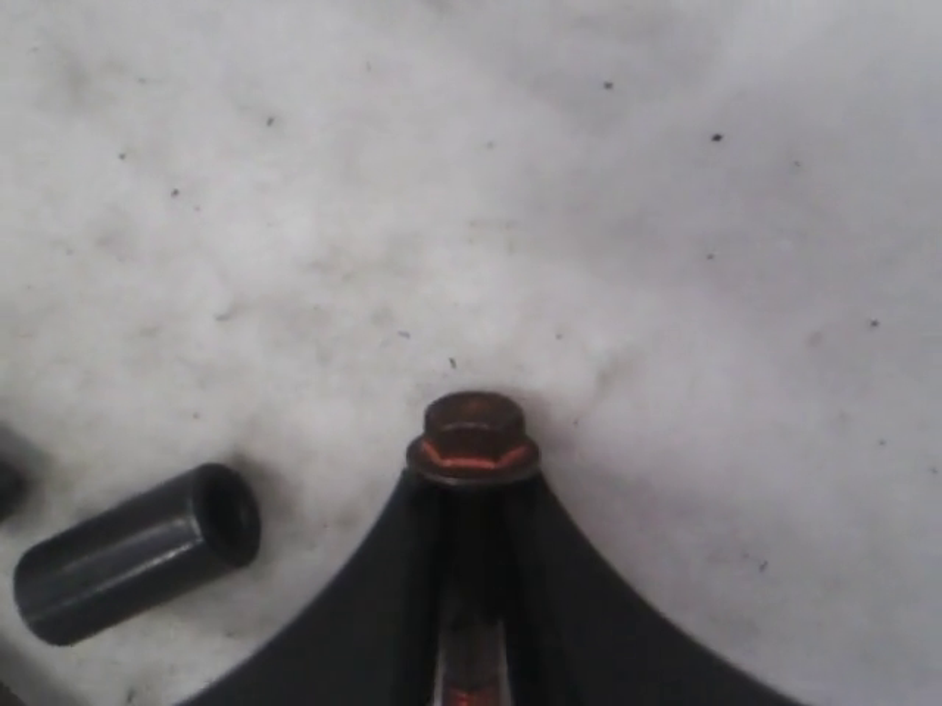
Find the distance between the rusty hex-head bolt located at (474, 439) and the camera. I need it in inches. 4.1 inches
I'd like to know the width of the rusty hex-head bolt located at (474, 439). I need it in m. 0.017 metres
